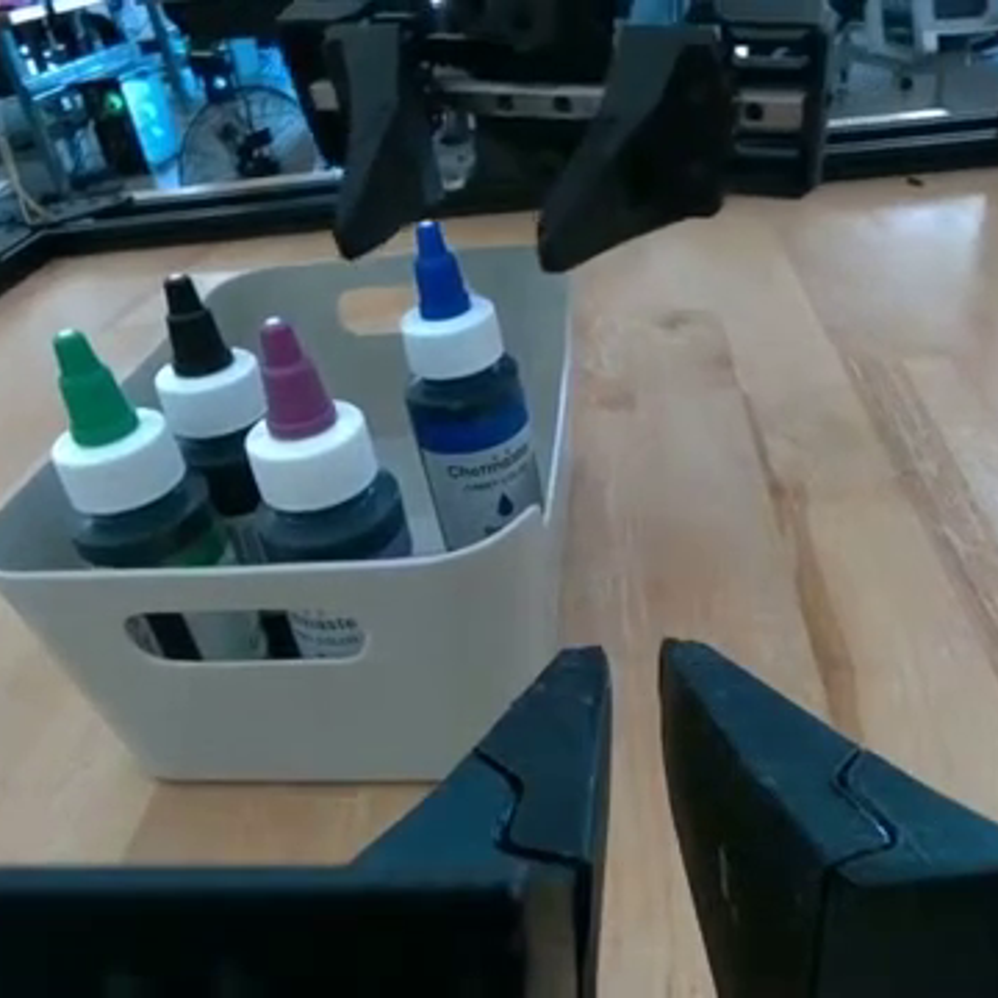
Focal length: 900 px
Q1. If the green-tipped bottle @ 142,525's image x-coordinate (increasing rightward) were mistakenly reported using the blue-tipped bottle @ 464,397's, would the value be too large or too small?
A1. too large

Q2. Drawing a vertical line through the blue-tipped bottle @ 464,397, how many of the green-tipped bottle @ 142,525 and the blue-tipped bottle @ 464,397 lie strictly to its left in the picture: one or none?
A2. one

